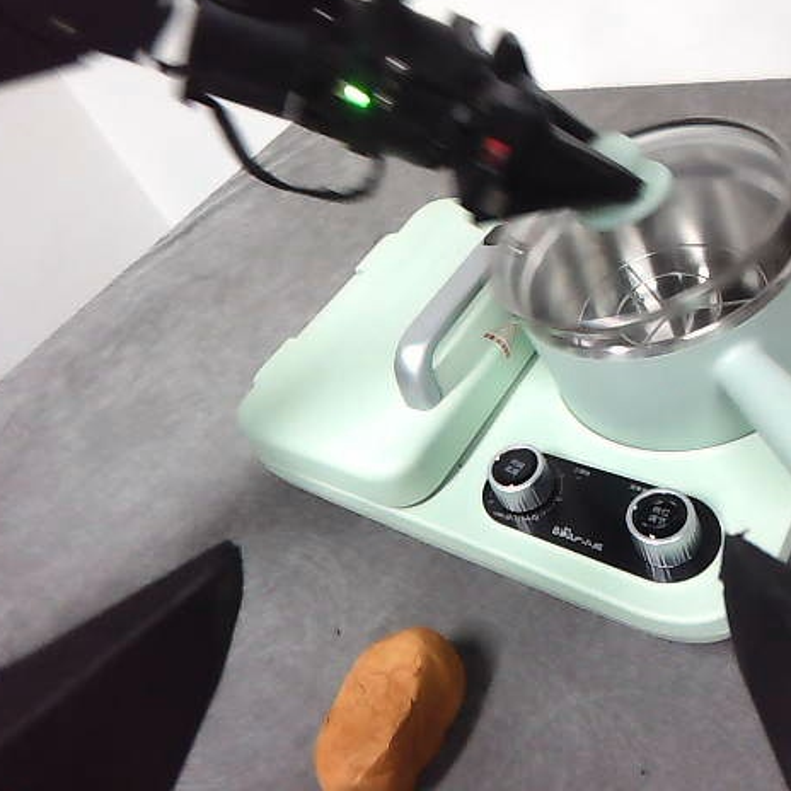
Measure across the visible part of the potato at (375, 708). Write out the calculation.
True size ≈ 5.7 cm
Edge pixels: (340, 690), (440, 742)
Size in pixels = √((440 − 340)² + (742 − 690)²) = 113 px
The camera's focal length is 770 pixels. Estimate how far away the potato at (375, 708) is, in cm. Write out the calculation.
Distance = focal length × true size ÷ size in pixels = 770 × 5.7 ÷ 113 = 38.8 cm
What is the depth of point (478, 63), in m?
0.326
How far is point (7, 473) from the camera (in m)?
0.718
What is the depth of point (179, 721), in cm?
10.2
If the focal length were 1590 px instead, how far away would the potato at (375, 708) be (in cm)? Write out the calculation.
Distance = focal length × true size ÷ size in pixels = 1590 × 5.7 ÷ 113 = 80.2 cm
